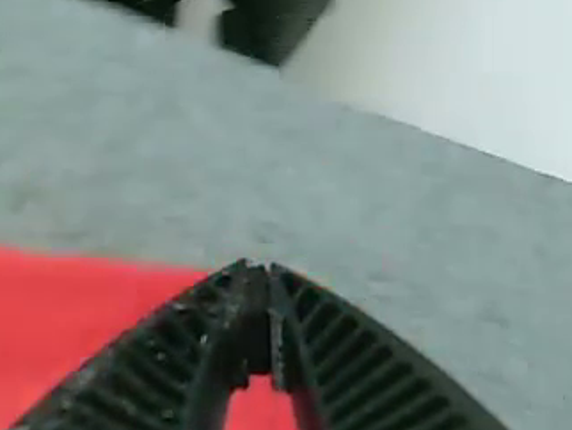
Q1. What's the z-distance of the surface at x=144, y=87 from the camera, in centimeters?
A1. The depth is 48 cm.

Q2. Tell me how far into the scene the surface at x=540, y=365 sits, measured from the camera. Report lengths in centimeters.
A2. About 50 cm.

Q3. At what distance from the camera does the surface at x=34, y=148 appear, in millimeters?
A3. Estimated at 429 mm.

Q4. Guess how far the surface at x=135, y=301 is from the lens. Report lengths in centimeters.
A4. Close to 39 cm.

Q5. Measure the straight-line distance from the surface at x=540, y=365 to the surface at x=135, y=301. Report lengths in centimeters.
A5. Estimated: 26 cm.

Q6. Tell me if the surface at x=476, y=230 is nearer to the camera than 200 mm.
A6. nope

